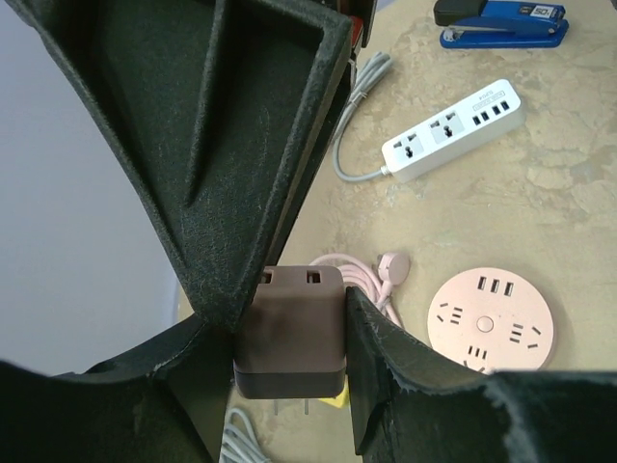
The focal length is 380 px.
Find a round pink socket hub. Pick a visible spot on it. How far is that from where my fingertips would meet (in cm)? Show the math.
Where the fingertips would meet: at (292, 297), depth ≈ 14.8 cm
Round pink socket hub: at (489, 318), depth ≈ 34.3 cm
Forward = object depth - fingertip depth = 34.3 - 14.8 = 19.5 cm
Right of the fingertips ≈ 17.0 cm
Down from the fingertips ≈ 5.3 cm
Distance = √(forward² + right² + down²) = √(19.5² + 17.0² + 5.3²) = 26.4 cm
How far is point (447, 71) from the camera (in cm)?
50.1
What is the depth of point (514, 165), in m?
0.408
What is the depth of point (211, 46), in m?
0.075
